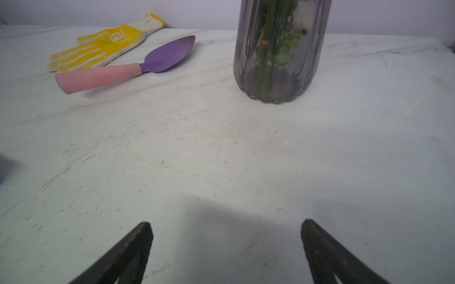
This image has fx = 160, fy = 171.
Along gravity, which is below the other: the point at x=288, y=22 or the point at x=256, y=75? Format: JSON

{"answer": "point at x=256, y=75"}

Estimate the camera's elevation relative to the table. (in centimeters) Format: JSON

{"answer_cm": 14.0}

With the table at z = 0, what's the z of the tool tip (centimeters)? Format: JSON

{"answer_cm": 3.4}

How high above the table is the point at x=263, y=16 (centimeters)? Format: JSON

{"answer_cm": 8.3}

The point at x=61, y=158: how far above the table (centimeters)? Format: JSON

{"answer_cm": 0.0}

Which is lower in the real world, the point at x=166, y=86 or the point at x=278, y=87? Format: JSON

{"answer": "point at x=166, y=86"}

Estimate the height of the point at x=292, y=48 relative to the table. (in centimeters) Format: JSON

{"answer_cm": 6.2}

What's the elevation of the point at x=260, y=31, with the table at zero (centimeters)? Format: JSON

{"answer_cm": 7.2}

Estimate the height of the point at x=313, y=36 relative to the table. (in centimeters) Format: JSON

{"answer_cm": 7.0}

